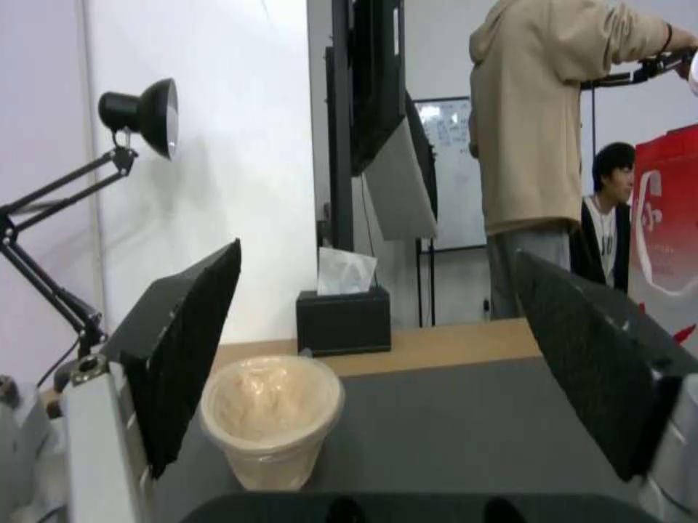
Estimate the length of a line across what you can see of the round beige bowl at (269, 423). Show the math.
Actual size ≈ 13.4 cm
Edge pixels: (201, 423), (334, 423)
Size in the image = 334 − 201 = 133 px
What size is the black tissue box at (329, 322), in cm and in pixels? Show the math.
Actual size ≈ 19.6 cm
Edge pixels: (296, 324), (390, 319)
Size in the image = √((390 − 296)² + (324 − 319)²) = 94 px
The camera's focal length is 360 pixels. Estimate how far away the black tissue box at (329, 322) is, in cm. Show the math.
Depth = focal length × actual size ÷ size in the image = 360 × 19.6 ÷ 94 = 75.1 cm
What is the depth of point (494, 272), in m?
1.495
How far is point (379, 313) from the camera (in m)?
0.743
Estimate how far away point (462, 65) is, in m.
2.978
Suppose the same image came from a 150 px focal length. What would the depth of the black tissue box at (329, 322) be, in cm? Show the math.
Depth = focal length × actual size ÷ size in the image = 150 × 19.6 ÷ 94 = 31.3 cm
